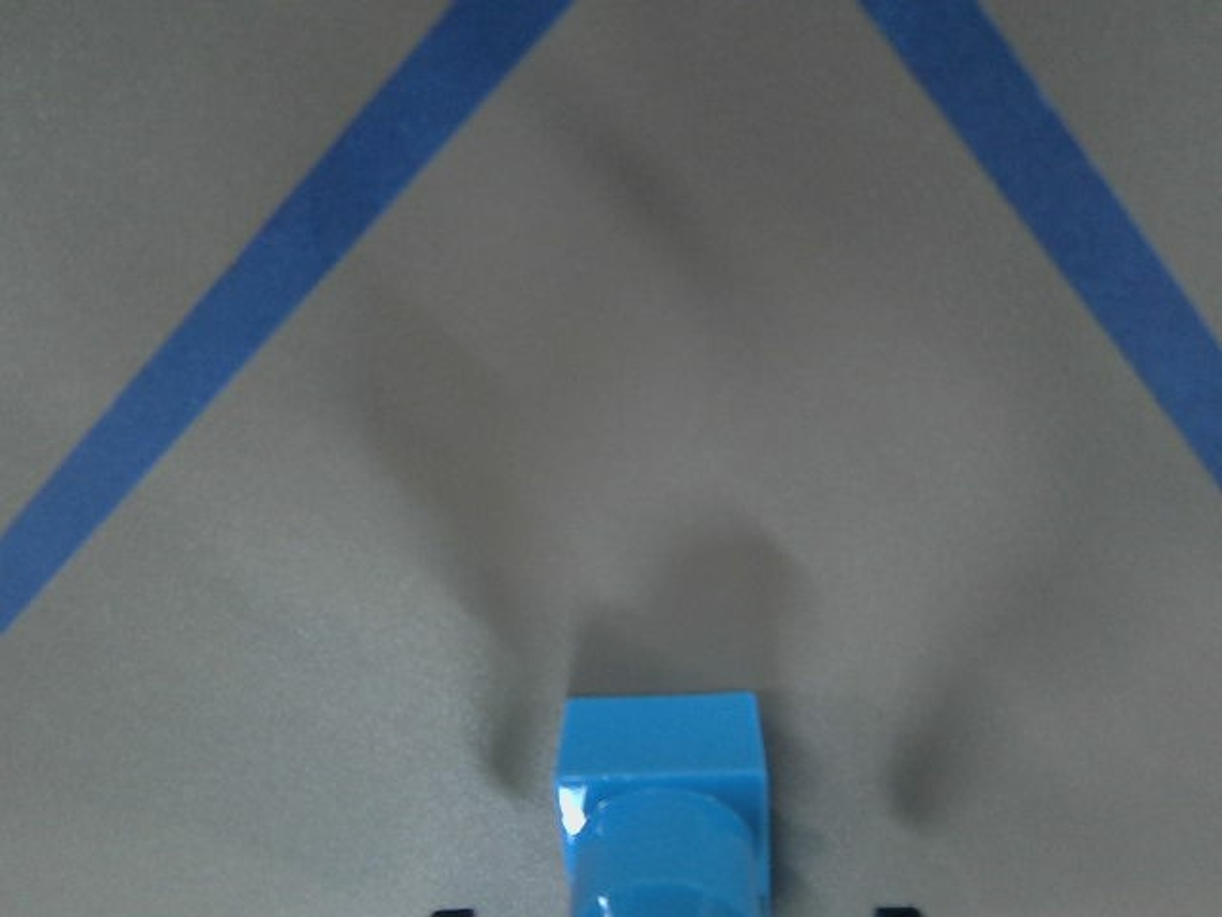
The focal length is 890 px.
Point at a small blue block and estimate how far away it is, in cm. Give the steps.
Position in the image: (659, 774)
Edges: (558, 805), (766, 805)
Size in pixels = 766 - 558 = 208 px
Real size ≈ 3.3 cm
Distance = focal length · real size / size in pixels = 890 · 3.3 / 208 = 14.1 cm
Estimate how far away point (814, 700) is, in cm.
15.4
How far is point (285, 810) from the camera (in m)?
0.172
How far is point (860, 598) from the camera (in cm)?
14.5
